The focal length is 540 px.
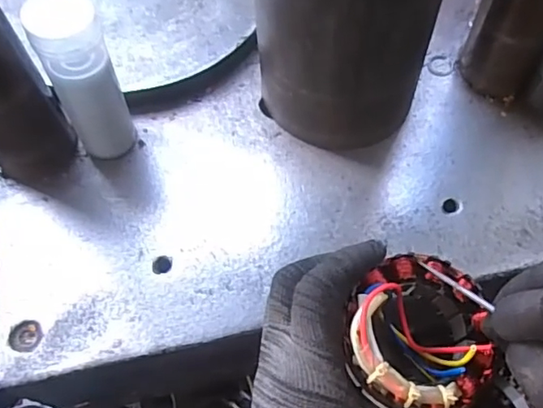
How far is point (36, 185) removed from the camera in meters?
0.441

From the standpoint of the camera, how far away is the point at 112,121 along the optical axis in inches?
16.66

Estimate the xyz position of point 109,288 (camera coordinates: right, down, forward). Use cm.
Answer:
(-11.5, 6.2, 39.5)

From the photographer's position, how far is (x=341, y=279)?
0.261m

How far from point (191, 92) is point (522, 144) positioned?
0.286 meters

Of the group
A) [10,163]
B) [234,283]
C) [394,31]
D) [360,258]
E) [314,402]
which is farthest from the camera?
[10,163]

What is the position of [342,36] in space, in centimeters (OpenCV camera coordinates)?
(4.5, -10.4, 34.4)

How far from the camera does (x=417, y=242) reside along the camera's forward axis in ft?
1.314

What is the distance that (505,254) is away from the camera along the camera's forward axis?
393mm

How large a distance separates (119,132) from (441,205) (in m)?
0.258

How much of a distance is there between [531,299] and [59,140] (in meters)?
0.358

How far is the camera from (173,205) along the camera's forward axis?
0.429 metres

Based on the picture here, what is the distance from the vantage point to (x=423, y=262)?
0.289 metres

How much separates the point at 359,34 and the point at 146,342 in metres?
0.247

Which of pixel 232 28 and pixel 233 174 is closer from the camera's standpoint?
pixel 233 174

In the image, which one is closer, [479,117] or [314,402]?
[314,402]

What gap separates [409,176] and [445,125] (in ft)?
0.204

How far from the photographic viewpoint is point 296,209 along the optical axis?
0.419 metres

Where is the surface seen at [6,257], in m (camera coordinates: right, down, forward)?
(-0.190, 0.040, 0.407)

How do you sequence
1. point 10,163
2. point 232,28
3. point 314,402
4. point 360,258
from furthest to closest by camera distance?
point 232,28 > point 10,163 > point 360,258 > point 314,402

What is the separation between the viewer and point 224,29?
0.487m

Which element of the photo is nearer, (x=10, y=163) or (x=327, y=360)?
(x=327, y=360)

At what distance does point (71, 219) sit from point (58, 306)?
68mm
